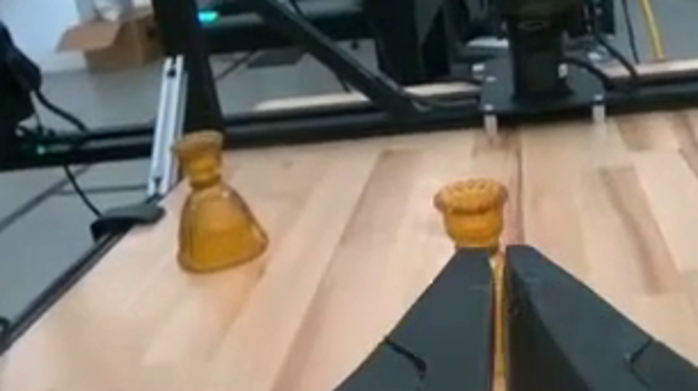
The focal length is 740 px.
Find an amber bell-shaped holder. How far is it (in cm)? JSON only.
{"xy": [220, 234], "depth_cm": 54.4}
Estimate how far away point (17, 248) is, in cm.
274.5
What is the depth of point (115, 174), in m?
0.827
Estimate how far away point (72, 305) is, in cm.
52.4
